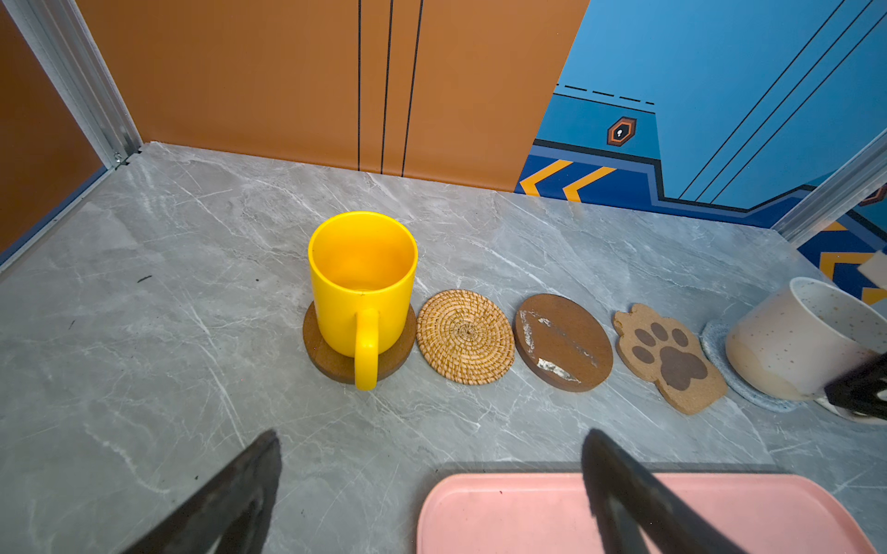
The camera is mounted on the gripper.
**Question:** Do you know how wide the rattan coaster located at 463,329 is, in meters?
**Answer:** 0.104 m.

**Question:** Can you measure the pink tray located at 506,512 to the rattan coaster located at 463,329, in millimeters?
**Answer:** 149 mm.

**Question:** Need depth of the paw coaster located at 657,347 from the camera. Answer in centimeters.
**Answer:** 36.1 cm.

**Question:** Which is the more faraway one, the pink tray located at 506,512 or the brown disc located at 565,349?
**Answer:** The brown disc.

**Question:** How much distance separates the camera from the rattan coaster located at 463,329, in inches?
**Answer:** 13.0 in.

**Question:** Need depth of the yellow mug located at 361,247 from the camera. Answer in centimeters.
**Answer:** 27.6 cm.

